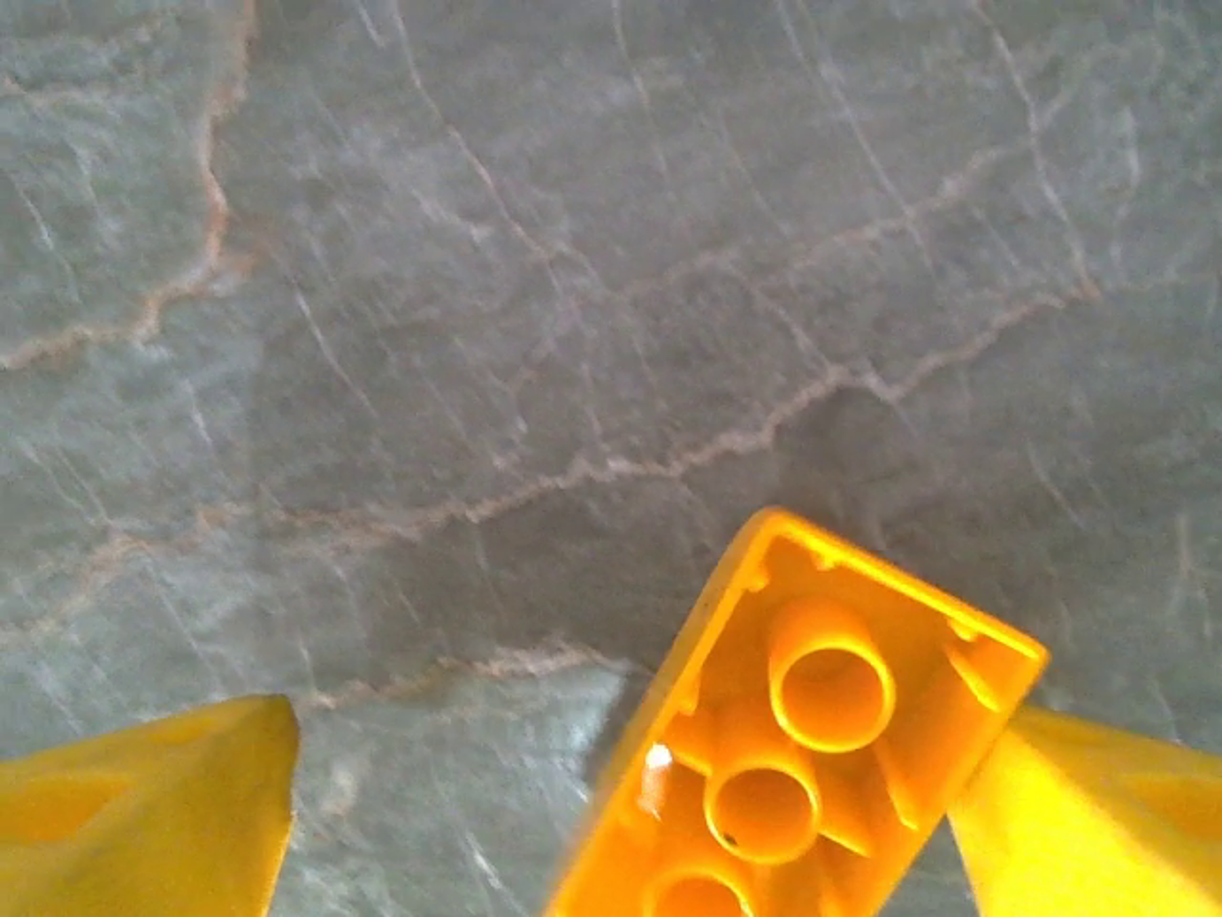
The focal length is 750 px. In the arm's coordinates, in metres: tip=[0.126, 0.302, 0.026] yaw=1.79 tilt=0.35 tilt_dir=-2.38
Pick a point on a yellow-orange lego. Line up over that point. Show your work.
Yellow-orange lego: at (823, 711)
Spot straight below the gripper: (621, 733)
Gap right in the picture ≈ 0.024 m
Gap up in the picture ≈ 0.008 m
Picture right, in the arm's axes = (cos(yaw), sin(yaw)) = (cos(1.79), sin(1.79)) = (-0.217, 0.976)
Picture up, in the arm's axes = (-sin(yaw), cos(yaw)) = (-0.976, -0.217)
Move = gap right · picture right + gap up · picture up = 0.024 · (-0.217, 0.976) + 0.008 · (-0.976, -0.217) = (-0.013, 0.022) m
Goal = tip + move = (0.126, 0.302) + (-0.013, 0.022) = (0.113, 0.324) m
Length of the move = √((-0.013)² + 0.022²) = 0.026 m
Lined up before moving (within 0.02 m)? 0.026 ≥ 0.02, so no
